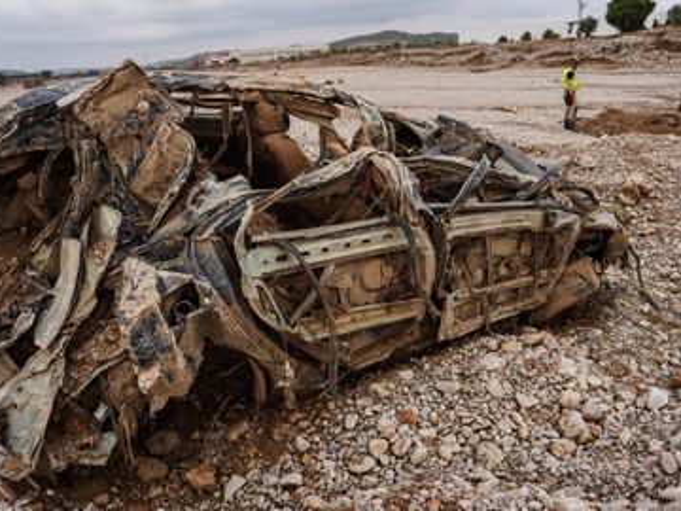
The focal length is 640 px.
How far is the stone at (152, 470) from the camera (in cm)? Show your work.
Edges: (135, 468), (168, 469)
Physical size ≈ 18.2 cm
Size in pixels = √((168 − 135)² + (469 − 468)²) = 33 px
Depth = focal length × physical size / size in pixels = 640 × 18.2 / 33 = 353.0 cm
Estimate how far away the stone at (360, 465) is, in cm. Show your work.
Edges: (347, 468), (376, 462)
Physical size ≈ 16.3 cm
Size in pixels = √((376 − 347)² + (468 − 462)²) = 30 px
Depth = focal length × physical size / size in pixels = 640 × 16.3 / 30 = 347.7 cm
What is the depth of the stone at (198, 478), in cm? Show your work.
Edges: (183, 476), (216, 476)
Physical size ≈ 17.8 cm
Size in pixels = 216 − 183 = 33 px
Depth = focal length × physical size / size in pixels = 640 × 17.8 / 33 = 345.2 cm
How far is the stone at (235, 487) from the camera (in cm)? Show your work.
Edges: (243, 476), (224, 500)
Physical size ≈ 16.0 cm
Size in pixels = √((243 − 224)² + (500 − 476)²) = 31 px
Depth = focal length × physical size / size in pixels = 640 × 16.0 / 31 = 330.3 cm
